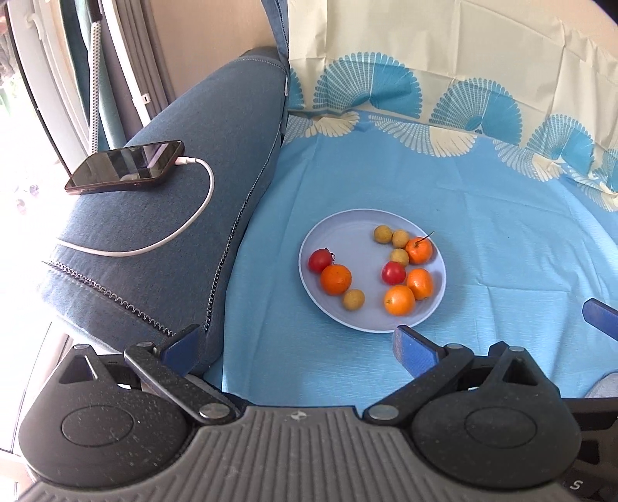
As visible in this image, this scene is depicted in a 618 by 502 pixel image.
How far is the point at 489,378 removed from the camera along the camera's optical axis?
68mm

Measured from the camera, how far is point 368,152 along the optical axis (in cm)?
55.5

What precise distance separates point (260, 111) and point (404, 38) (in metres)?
0.381

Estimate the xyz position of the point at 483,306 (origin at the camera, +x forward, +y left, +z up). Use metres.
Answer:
(0.342, -0.255, -0.067)

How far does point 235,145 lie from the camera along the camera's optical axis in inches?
15.25

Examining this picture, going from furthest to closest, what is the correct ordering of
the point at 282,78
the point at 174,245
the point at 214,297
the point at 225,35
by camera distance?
the point at 225,35, the point at 282,78, the point at 214,297, the point at 174,245

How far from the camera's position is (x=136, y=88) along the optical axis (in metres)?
0.572

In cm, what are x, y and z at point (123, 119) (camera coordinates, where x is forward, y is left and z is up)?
(65.4, 52.5, 41.1)

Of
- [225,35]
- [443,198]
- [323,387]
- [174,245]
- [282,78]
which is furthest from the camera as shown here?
[225,35]

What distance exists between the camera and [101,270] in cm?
21.2

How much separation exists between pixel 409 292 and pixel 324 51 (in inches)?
21.70

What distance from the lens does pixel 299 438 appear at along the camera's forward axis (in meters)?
0.052

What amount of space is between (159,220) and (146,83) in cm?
77.5

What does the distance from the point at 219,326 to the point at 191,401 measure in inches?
10.12

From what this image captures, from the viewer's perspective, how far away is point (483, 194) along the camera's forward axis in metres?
0.481

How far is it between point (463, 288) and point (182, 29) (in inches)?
41.28

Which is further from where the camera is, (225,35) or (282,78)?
(225,35)

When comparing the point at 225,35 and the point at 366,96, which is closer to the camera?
the point at 366,96

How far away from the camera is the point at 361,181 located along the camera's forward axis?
50.0 centimetres

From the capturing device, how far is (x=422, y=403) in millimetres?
63

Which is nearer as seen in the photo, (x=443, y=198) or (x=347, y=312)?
(x=347, y=312)

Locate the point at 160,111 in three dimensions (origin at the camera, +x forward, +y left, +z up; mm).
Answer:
(803, 484, 503)

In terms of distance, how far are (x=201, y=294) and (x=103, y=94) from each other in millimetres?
686
